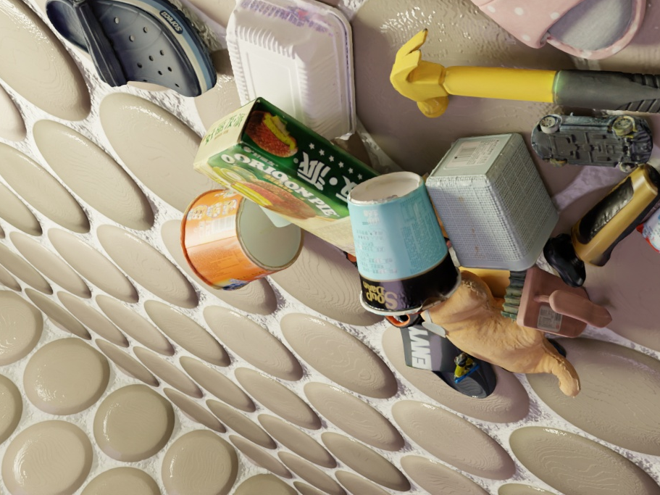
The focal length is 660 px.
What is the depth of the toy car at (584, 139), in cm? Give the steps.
Edge pixels: (530, 141), (653, 144)
Real size ≈ 10.8 cm
Apparent size = sqrt((653 - 530)^2 + (144 - 141)^2) = 123 px
Depth = focal length * real size / apparent size = 660 * 10.8 / 123 = 58.0 cm
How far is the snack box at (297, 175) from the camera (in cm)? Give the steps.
Edge pixels: (194, 160), (354, 248)
Real size ≈ 20.4 cm
Apparent size = sqrt((354 - 194)^2 + (248 - 160)^2) = 183 px
Depth = focal length * real size / apparent size = 660 * 20.4 / 183 = 73.6 cm
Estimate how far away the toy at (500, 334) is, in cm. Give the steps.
Edge pixels: (455, 291), (575, 395)
Real size ≈ 20.0 cm
Apparent size = sqrt((575 - 455)^2 + (395 - 291)^2) = 159 px
Depth = focal length * real size / apparent size = 660 * 20.0 / 159 = 83.0 cm
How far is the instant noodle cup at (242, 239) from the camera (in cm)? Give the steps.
Edge pixels: (181, 237), (304, 237)
Real size ≈ 17.4 cm
Apparent size = 304 - 181 = 123 px
Depth = focal length * real size / apparent size = 660 * 17.4 / 123 = 93.4 cm
